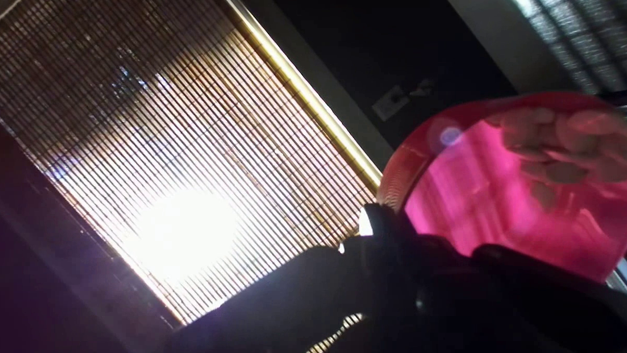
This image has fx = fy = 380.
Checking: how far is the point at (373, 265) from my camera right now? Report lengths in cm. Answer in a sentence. Along the camera's viewing axis, the point at (373, 265) is 11.1 cm out.
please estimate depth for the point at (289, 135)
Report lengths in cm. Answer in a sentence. Looking through the camera, the point at (289, 135) is about 131.4 cm away.
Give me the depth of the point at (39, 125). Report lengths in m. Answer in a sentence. The depth of the point at (39, 125) is 1.300 m.
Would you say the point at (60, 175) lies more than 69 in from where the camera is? No
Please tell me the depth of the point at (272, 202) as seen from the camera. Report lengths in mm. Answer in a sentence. Along the camera's viewing axis, the point at (272, 202) is 1337 mm out.
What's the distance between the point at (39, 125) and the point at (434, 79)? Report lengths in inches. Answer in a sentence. The real-world distance between the point at (39, 125) and the point at (434, 79) is approximately 51.6 in.
